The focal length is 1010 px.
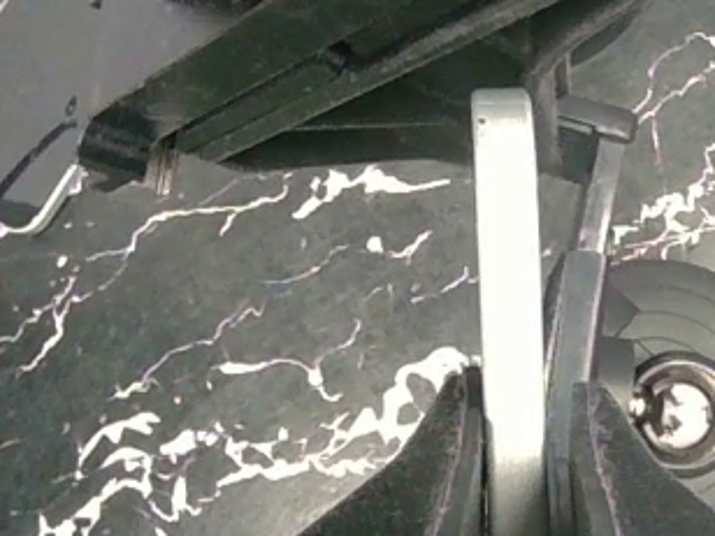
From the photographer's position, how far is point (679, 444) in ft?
1.165

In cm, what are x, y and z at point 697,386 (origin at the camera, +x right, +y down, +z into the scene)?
(12.7, 4.4, 36.0)

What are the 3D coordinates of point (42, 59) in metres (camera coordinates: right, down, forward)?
(-0.131, -0.089, 0.459)

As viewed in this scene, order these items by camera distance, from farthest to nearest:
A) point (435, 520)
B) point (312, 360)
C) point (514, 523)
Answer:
1. point (312, 360)
2. point (514, 523)
3. point (435, 520)

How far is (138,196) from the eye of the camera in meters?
0.444

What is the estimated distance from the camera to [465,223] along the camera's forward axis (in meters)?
0.405

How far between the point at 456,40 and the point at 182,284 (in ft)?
1.052

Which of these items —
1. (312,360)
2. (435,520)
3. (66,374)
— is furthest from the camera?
(66,374)

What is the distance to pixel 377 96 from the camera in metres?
0.167

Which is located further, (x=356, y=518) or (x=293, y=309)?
(x=293, y=309)

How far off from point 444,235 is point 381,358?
0.181 feet

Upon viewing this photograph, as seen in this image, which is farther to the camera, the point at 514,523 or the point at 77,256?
the point at 77,256

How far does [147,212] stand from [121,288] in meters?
0.033

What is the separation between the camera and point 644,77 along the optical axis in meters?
0.396

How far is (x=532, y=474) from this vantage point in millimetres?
120

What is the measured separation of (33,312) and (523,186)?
35.6 centimetres

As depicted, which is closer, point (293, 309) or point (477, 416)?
point (477, 416)

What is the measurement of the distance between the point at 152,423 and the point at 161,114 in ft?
0.971

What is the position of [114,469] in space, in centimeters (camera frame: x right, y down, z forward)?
(-9.5, 8.1, 42.7)

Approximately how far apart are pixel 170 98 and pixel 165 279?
300 millimetres

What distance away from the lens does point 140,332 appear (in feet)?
1.423

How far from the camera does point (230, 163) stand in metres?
0.179

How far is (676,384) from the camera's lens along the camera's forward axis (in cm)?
36.3
